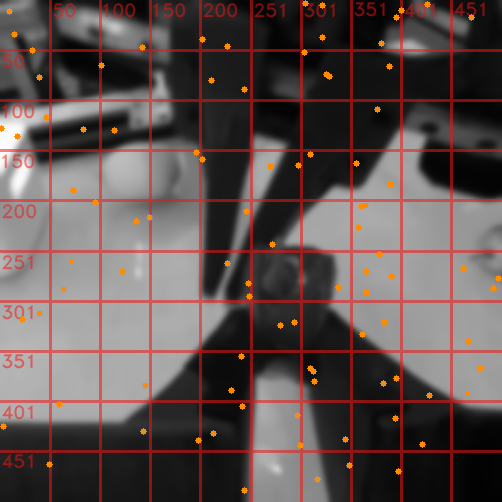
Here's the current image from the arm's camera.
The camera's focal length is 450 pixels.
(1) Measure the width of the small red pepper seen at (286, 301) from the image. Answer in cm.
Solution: 1.8 cm.
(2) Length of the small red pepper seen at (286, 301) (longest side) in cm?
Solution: 2.9 cm.
